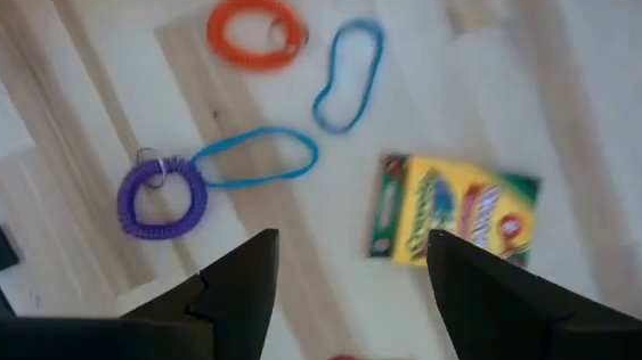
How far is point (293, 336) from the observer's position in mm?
247

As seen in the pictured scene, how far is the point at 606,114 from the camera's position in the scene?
0.893 ft

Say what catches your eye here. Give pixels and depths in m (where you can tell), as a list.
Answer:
- orange coil ring (254, 30)
- purple coil ring (161, 196)
- crayon pack (455, 212): 0.247 m

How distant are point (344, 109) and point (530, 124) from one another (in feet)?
0.445

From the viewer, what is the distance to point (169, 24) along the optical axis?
0.713 ft

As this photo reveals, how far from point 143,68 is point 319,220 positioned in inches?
5.57

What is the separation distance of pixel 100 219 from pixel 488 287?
0.221 m

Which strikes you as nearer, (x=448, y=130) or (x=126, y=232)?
(x=126, y=232)

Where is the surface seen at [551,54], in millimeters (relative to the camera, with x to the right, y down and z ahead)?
(162, -89, 260)

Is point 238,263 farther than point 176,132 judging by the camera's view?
No

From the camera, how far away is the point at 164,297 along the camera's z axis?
6.5 cm

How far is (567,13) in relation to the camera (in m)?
0.260

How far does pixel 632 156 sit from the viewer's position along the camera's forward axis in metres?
0.279

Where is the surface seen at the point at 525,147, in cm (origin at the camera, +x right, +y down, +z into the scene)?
(14.5, -2.3, 26.3)

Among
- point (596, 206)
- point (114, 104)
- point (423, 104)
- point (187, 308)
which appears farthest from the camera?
point (596, 206)

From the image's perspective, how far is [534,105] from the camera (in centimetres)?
26.2

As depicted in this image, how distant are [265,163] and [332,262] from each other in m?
0.079

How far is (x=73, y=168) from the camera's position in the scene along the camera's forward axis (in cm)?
21.6
